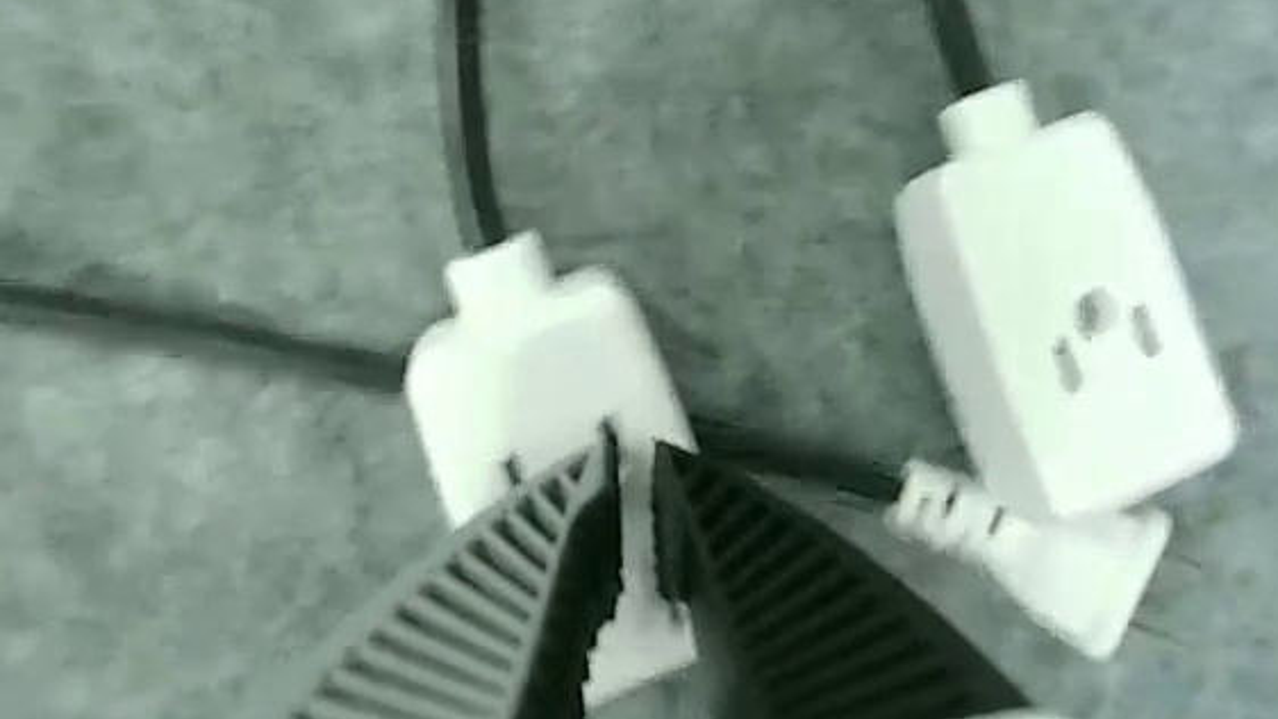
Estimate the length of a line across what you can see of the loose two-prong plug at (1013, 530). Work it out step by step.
Actual size: about 3.8 cm
Edge pixels: (907, 480), (1142, 591)
Size in pixels = sqrt((1142 - 907)^2 + (591 - 480)^2) = 260 px
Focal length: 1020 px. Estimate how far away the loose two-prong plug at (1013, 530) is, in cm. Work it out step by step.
Distance = focal length * actual size / size in pixels = 1020 * 3.8 / 260 = 14.9 cm
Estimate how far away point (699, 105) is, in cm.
14.1
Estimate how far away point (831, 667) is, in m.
0.08
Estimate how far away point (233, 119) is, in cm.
12.9
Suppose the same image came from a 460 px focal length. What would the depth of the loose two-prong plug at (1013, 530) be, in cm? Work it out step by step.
Distance = focal length * actual size / size in pixels = 460 * 3.8 / 260 = 6.7 cm
